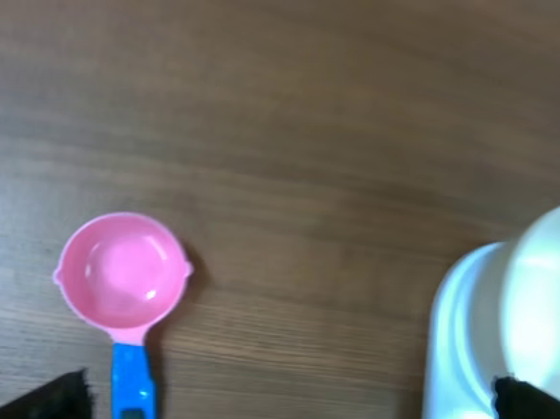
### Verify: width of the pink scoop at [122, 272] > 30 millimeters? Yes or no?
yes

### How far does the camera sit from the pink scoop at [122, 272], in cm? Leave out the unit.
29.4

